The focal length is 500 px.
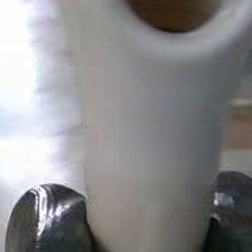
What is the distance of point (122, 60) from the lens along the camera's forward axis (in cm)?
6.3

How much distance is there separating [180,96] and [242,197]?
0.134 ft

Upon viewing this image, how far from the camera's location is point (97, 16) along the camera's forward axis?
0.203 feet

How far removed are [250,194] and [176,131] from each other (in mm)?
41

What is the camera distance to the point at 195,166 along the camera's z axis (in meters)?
0.07

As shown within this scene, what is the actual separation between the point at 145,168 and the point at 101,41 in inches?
0.74

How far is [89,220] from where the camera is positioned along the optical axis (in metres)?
0.08

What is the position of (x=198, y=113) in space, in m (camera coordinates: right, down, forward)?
(0.009, -0.002, 0.067)

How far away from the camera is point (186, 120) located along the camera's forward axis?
67mm

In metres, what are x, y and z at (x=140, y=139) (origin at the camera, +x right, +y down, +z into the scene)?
(0.002, 0.002, 0.068)

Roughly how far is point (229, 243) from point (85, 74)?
0.03 metres

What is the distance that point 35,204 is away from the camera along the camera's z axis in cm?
8.6

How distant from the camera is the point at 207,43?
6.4 cm

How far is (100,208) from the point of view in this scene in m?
0.08
